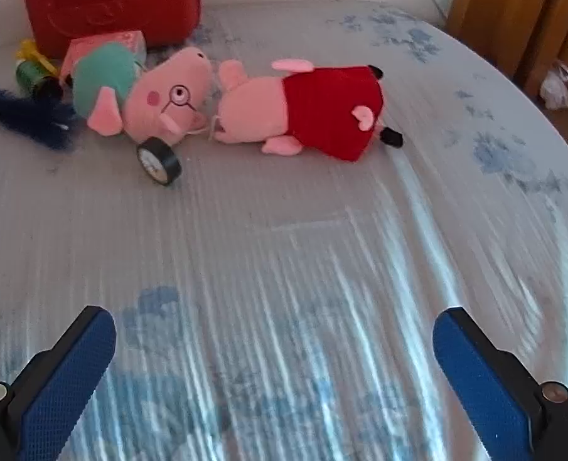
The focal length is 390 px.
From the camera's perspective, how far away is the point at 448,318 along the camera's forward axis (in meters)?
0.10

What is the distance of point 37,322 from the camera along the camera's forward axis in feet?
1.03

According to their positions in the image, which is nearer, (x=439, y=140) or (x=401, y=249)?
(x=401, y=249)

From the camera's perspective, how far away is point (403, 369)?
1.045ft

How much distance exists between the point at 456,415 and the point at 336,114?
0.32 metres

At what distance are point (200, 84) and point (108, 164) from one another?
146mm

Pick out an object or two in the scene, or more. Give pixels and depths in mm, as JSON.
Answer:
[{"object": "red dress", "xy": [300, 108], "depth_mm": 399}]

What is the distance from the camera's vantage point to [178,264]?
36.3cm

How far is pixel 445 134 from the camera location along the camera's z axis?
0.49 meters

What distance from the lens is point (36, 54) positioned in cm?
49.8

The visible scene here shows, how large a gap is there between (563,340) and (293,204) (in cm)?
34.2

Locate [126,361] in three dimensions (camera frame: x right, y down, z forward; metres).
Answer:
(-0.137, 0.118, 0.307)

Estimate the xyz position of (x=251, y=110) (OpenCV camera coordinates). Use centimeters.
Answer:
(-3.4, -12.8, 40.2)

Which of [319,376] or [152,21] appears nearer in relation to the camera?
[319,376]

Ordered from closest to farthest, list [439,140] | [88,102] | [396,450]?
[396,450] → [88,102] → [439,140]

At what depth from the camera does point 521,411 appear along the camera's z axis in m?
0.06

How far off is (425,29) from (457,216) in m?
0.48

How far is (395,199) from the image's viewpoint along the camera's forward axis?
1.381ft
